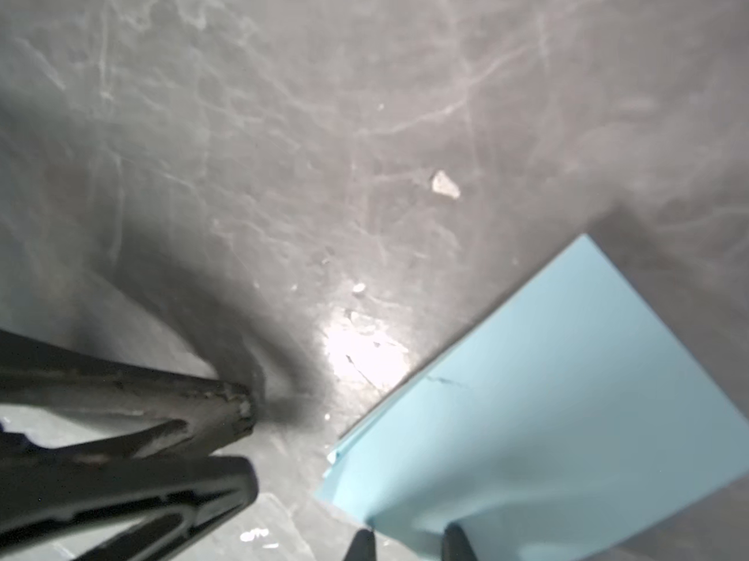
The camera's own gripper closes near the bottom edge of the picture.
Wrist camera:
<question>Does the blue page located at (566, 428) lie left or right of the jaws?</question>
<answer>It's right for the blue page located at (566, 428).</answer>
